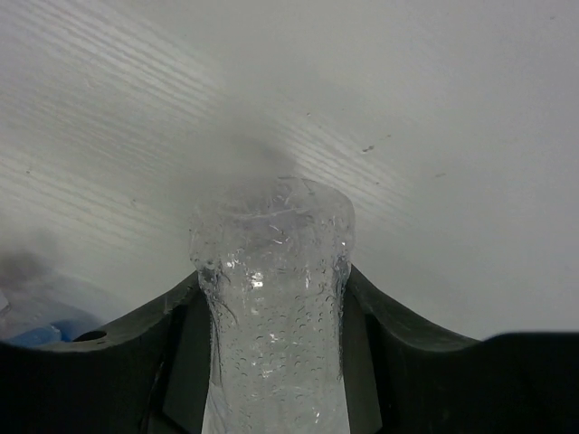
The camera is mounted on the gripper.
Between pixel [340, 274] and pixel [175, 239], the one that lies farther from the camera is pixel [175, 239].
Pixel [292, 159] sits 0.18 m from the camera.
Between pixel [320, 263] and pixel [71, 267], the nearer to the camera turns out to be pixel [320, 263].
